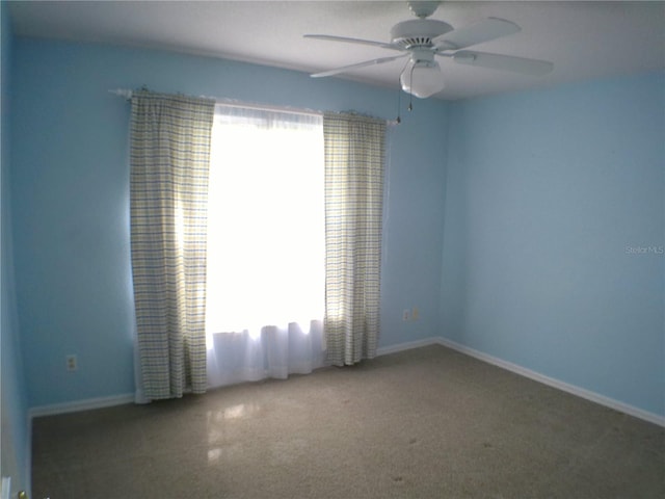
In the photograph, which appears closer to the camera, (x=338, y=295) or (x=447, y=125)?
(x=338, y=295)

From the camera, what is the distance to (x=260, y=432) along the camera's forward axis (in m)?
2.61

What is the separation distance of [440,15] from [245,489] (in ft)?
8.47

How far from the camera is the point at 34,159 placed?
101 inches

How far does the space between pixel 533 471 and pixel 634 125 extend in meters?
2.39

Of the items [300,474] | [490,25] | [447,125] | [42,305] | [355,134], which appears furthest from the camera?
[447,125]

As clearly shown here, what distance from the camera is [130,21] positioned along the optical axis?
7.45 feet

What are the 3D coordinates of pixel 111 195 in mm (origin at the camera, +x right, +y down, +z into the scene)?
(-1471, -357, 2750)

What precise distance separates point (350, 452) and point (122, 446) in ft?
4.42

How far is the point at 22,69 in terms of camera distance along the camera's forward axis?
97.4 inches

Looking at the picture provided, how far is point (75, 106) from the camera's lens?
2.62m

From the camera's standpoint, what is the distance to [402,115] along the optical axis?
12.6 feet

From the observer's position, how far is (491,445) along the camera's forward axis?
254 centimetres

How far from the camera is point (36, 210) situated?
2.59 m

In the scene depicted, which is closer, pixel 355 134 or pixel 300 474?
pixel 300 474

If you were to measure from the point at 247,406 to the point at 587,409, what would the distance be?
248 centimetres

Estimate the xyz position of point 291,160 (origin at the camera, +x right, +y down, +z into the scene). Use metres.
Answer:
(-0.32, -0.70, 3.26)

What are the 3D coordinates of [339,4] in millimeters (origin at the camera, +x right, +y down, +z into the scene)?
(32, -1153, 1944)

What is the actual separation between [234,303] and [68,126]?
1.60m

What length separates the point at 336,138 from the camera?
3.38m

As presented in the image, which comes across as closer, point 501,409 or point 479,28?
point 479,28

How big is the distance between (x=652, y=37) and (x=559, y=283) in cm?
180

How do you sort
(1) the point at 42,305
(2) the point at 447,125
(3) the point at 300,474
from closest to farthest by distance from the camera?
(3) the point at 300,474 → (1) the point at 42,305 → (2) the point at 447,125
